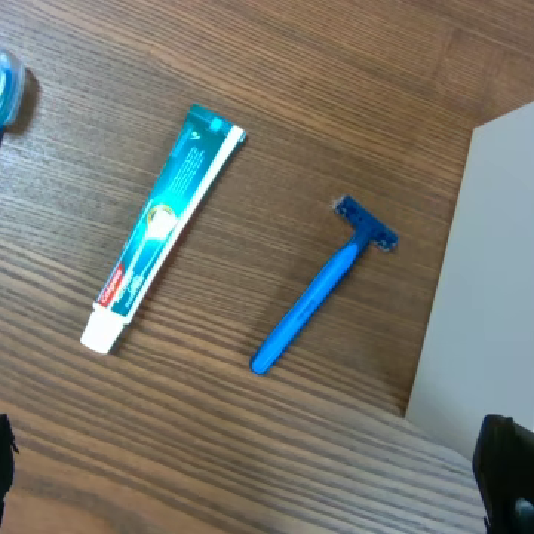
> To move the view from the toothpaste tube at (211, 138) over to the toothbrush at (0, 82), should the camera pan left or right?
left
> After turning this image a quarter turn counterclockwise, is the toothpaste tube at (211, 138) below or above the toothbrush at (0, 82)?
above
